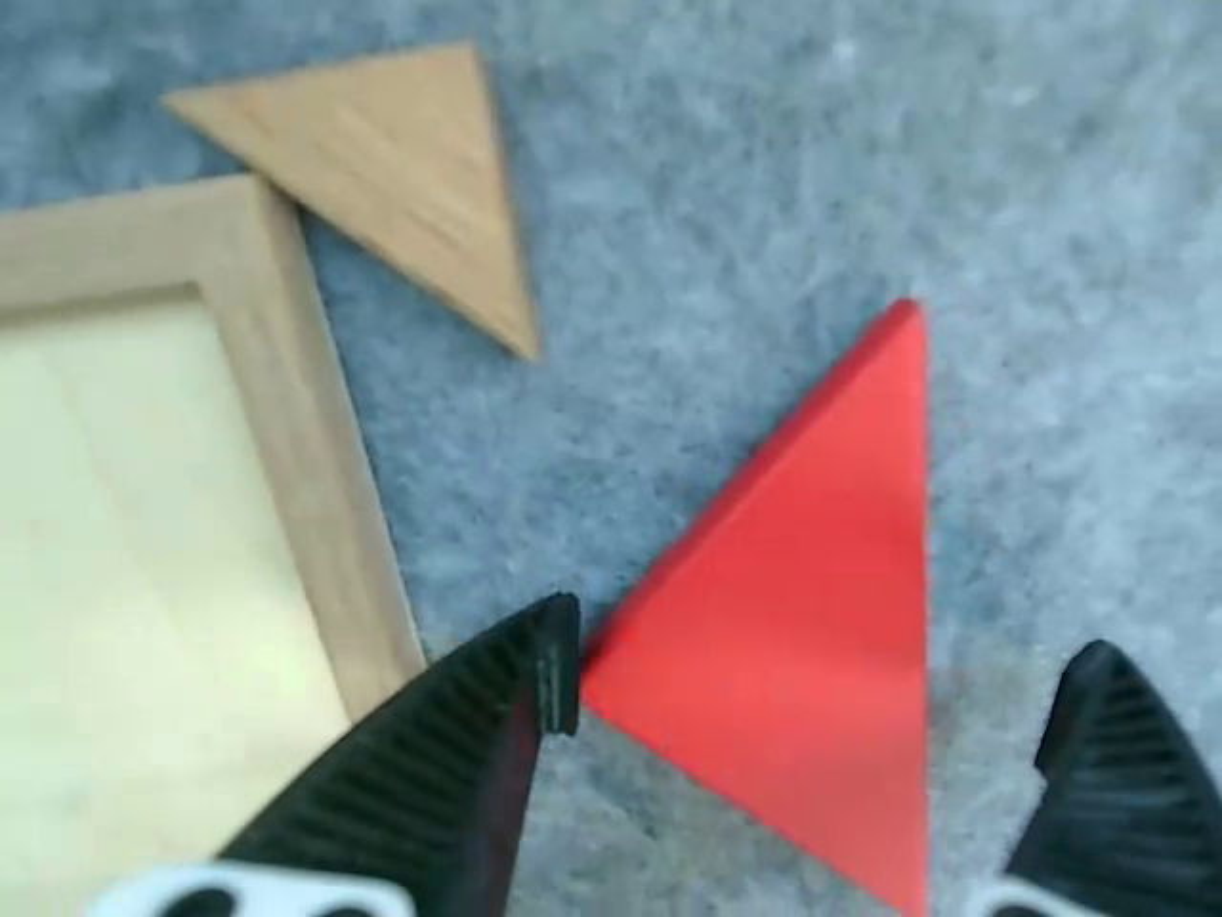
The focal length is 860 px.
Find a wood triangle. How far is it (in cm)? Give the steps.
Pixel: (392, 161)
Edges: (344, 234), (475, 48)
Size in the image = √((475 − 344)² + (234 − 48)²) = 228 px
Real size ≈ 2.4 cm
Distance from the camera = focal length × real size / size in the image = 860 × 2.4 / 228 = 9.1 cm
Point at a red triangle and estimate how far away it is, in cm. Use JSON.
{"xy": [802, 612], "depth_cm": 11.2}
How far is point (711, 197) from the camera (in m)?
0.100
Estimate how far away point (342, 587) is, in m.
0.109
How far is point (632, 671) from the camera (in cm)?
11.7
